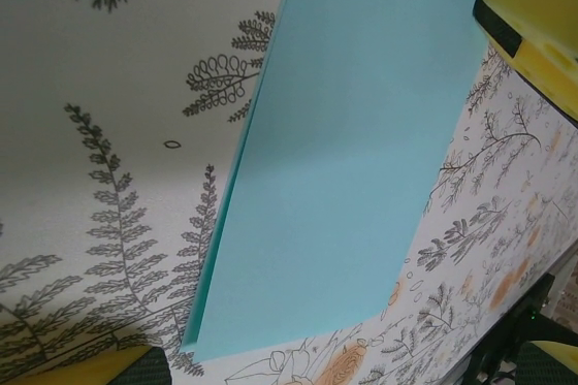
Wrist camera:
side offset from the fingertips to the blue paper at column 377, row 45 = 1.0cm to the right
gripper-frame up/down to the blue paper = 6.5cm up
